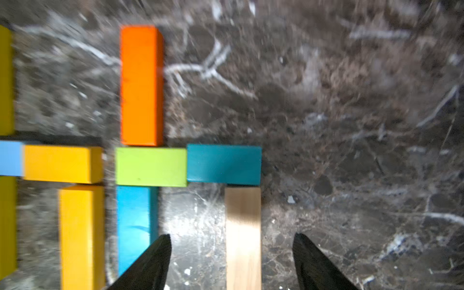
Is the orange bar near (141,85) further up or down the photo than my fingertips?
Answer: up
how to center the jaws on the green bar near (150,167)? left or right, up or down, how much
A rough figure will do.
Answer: left 0.07 meters; up 0.01 meters
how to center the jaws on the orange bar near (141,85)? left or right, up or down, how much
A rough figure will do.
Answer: left 0.07 meters; up 0.07 meters
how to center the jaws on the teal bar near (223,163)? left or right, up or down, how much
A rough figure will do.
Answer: left 0.01 meters; up 0.02 meters
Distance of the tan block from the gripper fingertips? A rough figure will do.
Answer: 0.04 meters
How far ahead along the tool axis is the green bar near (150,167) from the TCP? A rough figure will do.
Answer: 0.05 meters
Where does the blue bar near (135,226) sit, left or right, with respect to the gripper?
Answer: left
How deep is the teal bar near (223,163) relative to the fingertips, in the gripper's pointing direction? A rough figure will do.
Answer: 0.05 meters
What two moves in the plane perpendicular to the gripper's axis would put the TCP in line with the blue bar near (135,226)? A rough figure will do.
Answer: left 0.08 meters; down 0.03 meters
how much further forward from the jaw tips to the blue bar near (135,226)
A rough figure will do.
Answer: 0.03 meters
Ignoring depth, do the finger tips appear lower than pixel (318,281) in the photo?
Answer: no
